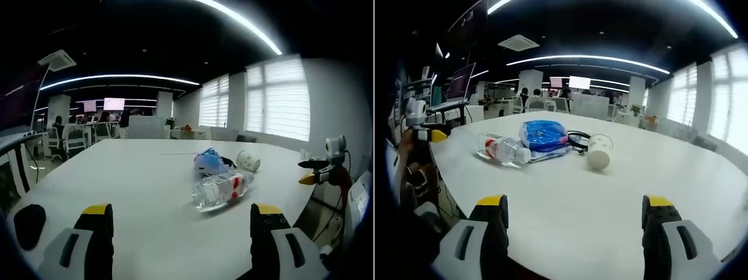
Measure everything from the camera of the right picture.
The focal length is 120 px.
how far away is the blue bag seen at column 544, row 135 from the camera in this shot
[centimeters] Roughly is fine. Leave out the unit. 36
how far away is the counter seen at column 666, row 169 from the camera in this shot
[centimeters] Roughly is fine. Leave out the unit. 33
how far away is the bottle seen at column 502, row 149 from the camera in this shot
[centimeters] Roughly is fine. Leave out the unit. 24
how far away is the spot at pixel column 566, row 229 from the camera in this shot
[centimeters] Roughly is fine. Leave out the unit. 14
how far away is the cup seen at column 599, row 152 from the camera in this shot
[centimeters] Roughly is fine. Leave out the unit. 28
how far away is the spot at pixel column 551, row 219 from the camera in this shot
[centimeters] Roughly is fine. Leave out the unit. 15
